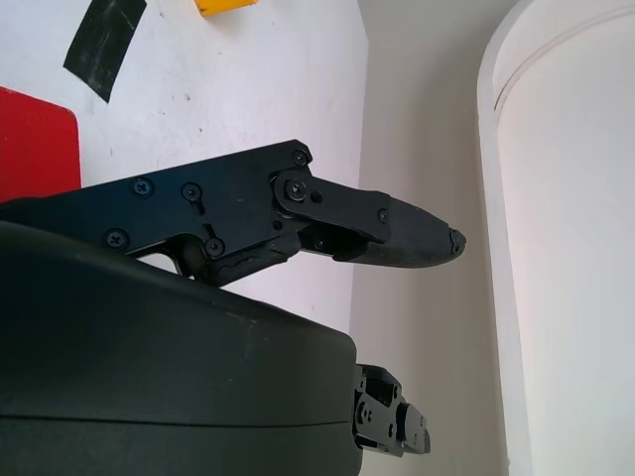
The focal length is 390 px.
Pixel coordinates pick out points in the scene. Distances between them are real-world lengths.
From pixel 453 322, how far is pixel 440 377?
9.6 centimetres

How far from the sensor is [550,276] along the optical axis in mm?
669

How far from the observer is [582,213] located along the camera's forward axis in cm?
68.9

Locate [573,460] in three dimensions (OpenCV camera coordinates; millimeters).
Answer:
(363, 324, 565)

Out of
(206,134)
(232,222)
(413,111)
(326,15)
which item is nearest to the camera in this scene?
(232,222)

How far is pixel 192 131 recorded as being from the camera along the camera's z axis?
307mm

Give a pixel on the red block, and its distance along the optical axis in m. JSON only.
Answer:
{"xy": [35, 139], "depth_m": 0.141}

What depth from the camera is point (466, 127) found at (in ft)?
2.736

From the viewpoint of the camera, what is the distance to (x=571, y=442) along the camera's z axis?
0.574 metres

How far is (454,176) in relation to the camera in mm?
797

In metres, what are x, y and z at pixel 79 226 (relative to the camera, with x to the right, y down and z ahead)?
(-0.043, -0.002, 0.067)

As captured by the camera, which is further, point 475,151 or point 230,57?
point 475,151

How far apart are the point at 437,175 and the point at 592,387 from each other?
1.504ft

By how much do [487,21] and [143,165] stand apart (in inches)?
38.13

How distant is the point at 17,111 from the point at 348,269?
2.077ft

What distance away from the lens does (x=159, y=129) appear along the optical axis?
10.68 inches

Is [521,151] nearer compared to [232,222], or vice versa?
[232,222]

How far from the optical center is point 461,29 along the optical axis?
0.948 m
